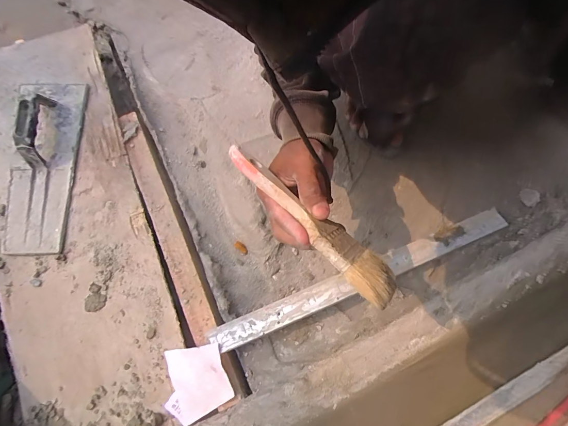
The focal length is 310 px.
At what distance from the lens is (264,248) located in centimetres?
46.3

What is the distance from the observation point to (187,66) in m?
0.597

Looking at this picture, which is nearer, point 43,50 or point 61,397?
point 61,397

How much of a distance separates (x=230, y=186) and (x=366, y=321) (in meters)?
0.295

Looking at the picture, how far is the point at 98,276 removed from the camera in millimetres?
479

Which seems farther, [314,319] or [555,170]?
[555,170]

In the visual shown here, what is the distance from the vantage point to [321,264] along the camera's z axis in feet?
1.558

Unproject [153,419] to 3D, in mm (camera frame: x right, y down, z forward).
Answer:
(-184, 292, 429)

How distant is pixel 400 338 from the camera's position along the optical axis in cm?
38.8

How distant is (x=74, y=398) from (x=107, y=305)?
0.429 feet

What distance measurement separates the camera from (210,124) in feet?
1.800

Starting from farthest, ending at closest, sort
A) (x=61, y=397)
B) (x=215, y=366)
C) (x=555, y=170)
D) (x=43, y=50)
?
(x=43, y=50) > (x=555, y=170) > (x=61, y=397) > (x=215, y=366)

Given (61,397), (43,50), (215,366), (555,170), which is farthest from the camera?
(43,50)

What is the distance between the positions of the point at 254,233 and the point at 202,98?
0.279m

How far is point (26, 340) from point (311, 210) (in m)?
0.483

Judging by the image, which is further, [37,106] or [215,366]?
[37,106]

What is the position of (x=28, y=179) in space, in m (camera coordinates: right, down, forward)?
(-0.413, -0.053, 0.513)

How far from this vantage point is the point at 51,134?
20.92 inches

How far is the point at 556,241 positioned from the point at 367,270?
355mm

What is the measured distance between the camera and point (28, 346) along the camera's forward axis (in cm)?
45.8

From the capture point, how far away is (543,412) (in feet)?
0.608

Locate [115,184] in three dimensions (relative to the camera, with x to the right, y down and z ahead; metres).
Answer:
(-0.275, -0.047, 0.513)

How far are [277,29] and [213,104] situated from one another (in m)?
0.434
